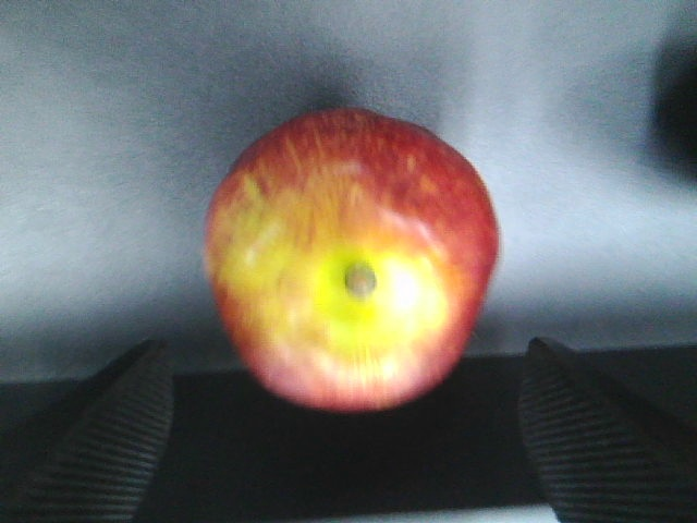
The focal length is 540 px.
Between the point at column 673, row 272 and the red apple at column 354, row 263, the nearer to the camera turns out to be the red apple at column 354, row 263.
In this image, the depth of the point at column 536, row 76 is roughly 0.172 m.
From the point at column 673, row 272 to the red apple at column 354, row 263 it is 0.147 m.
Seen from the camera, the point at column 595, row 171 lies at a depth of 0.183 m.
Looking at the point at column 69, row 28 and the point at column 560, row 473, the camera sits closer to the point at column 560, row 473.
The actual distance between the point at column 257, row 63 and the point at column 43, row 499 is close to 0.134 m.
